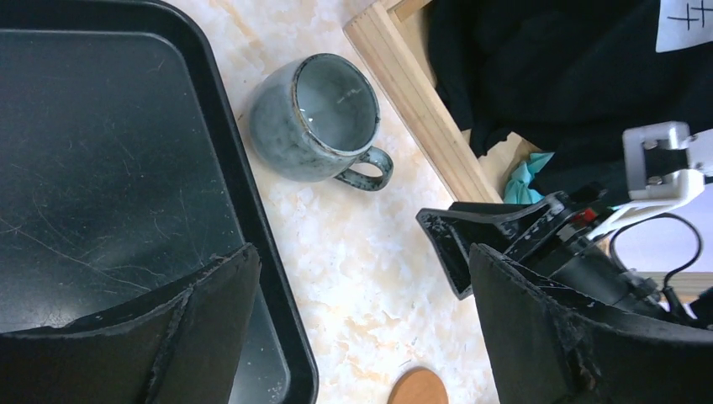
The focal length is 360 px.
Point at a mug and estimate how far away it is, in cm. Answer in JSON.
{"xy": [315, 105], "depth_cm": 32.0}
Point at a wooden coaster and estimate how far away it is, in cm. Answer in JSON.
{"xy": [417, 385], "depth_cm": 38.6}
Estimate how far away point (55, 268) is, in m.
0.22
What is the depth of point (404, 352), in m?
0.39
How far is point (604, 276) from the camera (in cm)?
22.1
